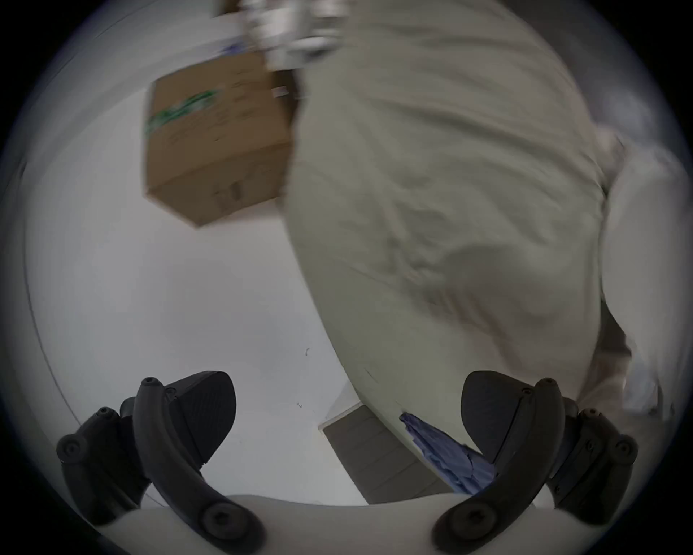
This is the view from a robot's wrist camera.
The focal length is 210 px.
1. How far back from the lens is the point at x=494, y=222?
155 millimeters
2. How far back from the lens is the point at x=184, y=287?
891 millimeters
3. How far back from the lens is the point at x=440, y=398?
402 millimeters
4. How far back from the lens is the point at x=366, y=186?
279 millimeters
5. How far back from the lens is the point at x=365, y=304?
493 millimeters
